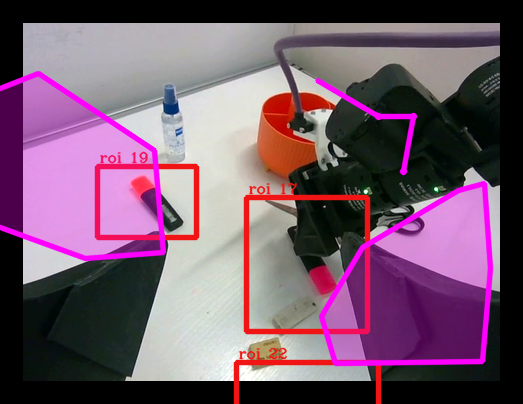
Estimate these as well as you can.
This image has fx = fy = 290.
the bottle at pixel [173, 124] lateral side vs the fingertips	left
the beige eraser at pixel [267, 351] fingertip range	20.9cm
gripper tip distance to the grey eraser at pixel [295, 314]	22.3cm
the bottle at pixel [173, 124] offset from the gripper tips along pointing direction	28.6cm
